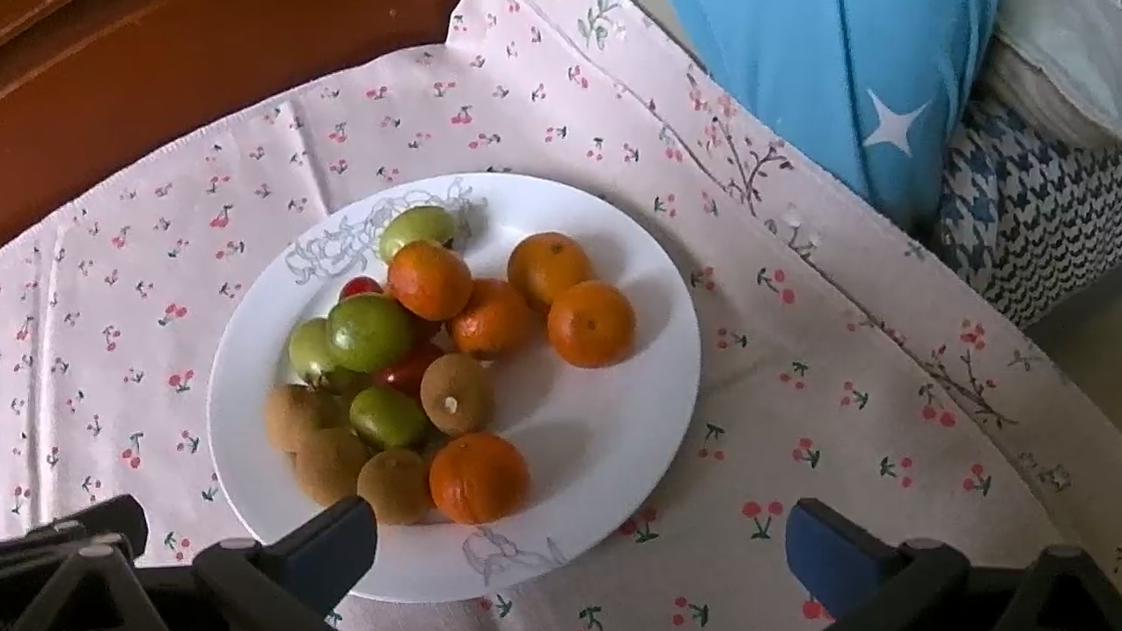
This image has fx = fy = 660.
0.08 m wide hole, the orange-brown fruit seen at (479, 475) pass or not Yes
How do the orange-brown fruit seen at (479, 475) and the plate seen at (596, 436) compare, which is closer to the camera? The orange-brown fruit
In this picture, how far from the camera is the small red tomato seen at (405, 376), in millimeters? 248 mm
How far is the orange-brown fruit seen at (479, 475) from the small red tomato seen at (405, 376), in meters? 0.060 m
